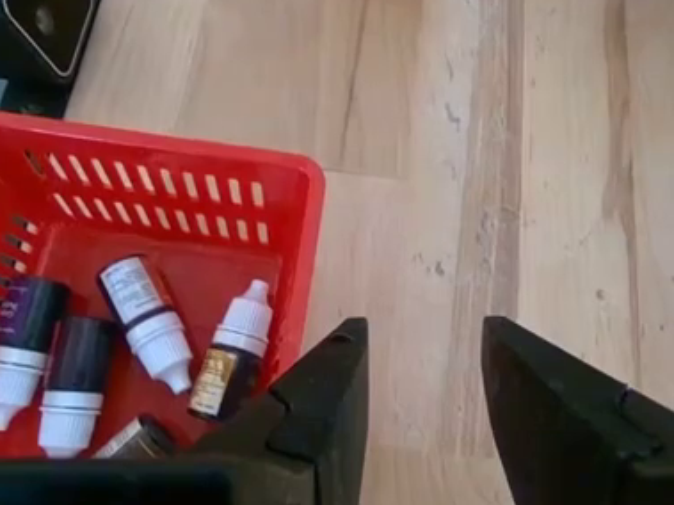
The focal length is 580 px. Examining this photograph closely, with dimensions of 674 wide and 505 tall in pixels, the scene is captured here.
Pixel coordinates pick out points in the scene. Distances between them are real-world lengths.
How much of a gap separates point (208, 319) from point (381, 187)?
0.081 metres

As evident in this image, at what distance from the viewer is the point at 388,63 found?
242 millimetres

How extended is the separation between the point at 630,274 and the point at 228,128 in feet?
0.549

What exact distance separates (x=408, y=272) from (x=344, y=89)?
0.268 feet

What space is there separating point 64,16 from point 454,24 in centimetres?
15.6

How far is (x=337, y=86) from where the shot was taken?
238mm

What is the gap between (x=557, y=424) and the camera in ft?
0.233

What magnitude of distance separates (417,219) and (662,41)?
5.69 inches

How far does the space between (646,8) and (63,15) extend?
0.813 feet

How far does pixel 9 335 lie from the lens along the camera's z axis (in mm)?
186

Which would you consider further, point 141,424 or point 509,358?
point 141,424

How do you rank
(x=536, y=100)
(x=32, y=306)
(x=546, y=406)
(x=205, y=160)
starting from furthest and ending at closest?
1. (x=536, y=100)
2. (x=32, y=306)
3. (x=205, y=160)
4. (x=546, y=406)

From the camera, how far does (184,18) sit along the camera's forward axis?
0.246m

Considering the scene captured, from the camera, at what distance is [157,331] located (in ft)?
0.624

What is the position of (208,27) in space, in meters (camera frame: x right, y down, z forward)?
(-0.054, -0.095, 0.245)

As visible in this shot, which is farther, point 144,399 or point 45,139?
point 144,399

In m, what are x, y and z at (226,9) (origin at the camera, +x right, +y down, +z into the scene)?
(-0.047, -0.104, 0.247)

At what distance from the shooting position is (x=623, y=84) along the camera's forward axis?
241mm

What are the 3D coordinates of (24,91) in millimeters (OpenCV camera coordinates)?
(-120, -62, 226)

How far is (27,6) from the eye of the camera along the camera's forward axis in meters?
0.198

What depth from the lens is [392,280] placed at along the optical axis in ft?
0.702

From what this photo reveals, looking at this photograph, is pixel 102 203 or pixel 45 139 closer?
pixel 45 139

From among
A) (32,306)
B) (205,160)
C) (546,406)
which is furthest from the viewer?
(32,306)
